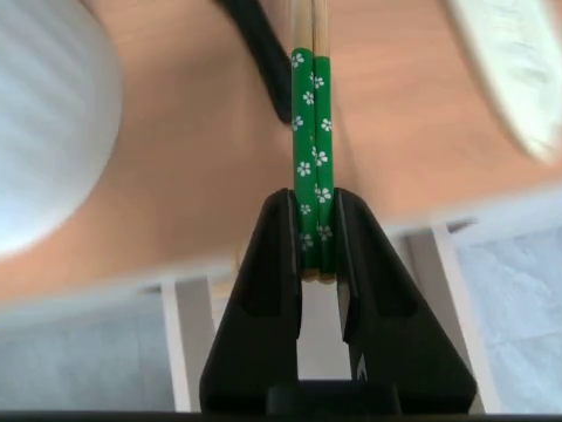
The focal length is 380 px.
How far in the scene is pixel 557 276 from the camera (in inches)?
32.87

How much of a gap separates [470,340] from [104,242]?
0.404m

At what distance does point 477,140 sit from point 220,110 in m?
0.132

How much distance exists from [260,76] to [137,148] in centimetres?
7.7

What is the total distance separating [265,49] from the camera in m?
0.209

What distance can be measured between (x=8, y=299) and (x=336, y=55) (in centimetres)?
21.5

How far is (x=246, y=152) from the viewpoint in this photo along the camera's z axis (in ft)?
0.657

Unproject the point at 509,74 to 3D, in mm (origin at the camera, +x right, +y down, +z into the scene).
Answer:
(116, -69, 191)

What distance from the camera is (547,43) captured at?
0.631ft

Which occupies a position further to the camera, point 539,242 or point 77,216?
point 539,242

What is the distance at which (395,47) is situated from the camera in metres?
0.199

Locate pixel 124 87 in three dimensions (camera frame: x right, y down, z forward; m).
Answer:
(-0.088, -0.070, 0.216)

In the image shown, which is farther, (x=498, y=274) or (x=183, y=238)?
(x=498, y=274)

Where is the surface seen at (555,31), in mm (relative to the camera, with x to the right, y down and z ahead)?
(141, -93, 193)

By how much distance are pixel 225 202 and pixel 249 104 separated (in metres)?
0.055

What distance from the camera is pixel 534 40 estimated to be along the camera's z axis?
0.193 m

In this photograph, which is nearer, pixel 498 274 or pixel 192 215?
pixel 192 215

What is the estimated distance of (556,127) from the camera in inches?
7.28

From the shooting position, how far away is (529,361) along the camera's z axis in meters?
0.810

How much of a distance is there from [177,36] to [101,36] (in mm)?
44

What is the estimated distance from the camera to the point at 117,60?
8.72 inches
